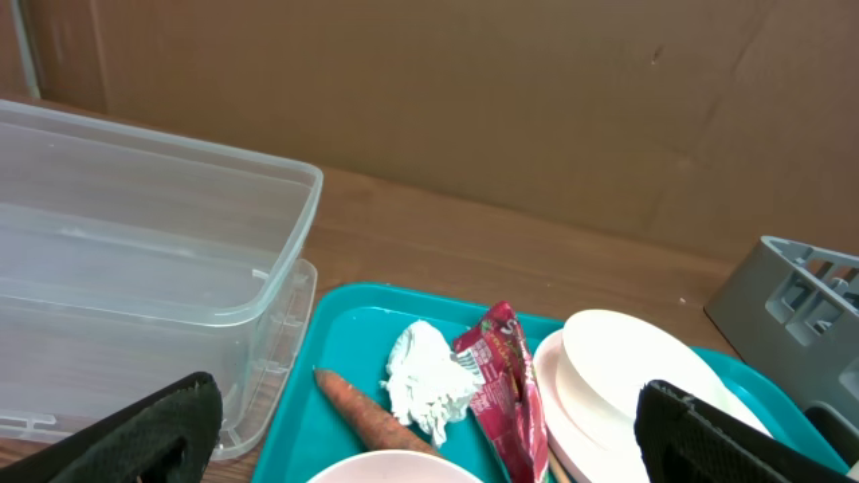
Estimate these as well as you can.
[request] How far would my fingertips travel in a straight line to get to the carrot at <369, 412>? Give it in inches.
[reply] 7.1 inches, roughly.
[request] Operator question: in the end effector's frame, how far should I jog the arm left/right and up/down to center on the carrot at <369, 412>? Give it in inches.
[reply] It's 1.4 inches left and 5.2 inches down.
